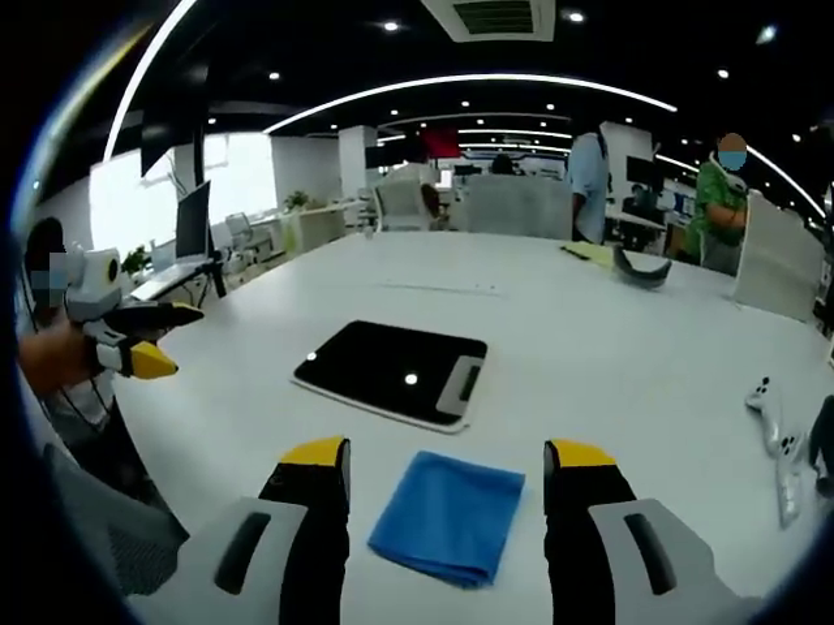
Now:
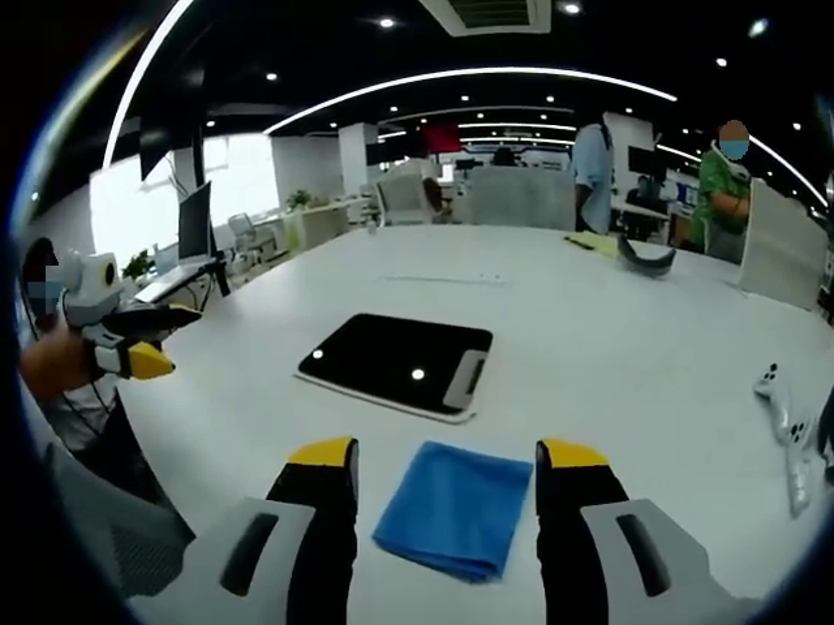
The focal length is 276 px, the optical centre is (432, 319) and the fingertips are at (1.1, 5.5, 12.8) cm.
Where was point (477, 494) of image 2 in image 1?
[470, 503]
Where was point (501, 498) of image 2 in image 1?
[493, 506]
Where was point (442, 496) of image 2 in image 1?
[436, 504]
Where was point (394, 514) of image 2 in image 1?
[388, 522]
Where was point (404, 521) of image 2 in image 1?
[399, 529]
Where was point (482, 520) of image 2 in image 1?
[475, 528]
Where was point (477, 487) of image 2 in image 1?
[470, 496]
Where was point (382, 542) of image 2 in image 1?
[377, 548]
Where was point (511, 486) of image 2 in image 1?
[503, 495]
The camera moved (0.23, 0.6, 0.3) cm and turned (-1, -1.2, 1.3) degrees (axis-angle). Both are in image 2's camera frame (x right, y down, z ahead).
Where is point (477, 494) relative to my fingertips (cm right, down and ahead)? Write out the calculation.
In image 1: (470, 503)
Lens distortion: too large to triangulate
Depth ≈ 16.9 cm
Right of the camera ≈ 3.3 cm
Down from the camera ≈ 12.7 cm
From the fingertips = (right, down, depth) - fingertips = (3.3, 12.7, 16.9) - (1.1, 5.5, 12.8) = (2.2, 7.2, 4.1) cm
Between the fingers? no
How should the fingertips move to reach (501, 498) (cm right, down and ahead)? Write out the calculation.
In image 1: (493, 506)
Lens distortion: too large to triangulate
Depth ≈ 16.3 cm
Right of the camera ≈ 4.9 cm
Down from the camera ≈ 12.8 cm
From the fingertips = (right, down, depth) - fingertips = (4.9, 12.8, 16.3) - (1.1, 5.5, 12.8) = (3.8, 7.3, 3.5) cm
Between the fingers? no
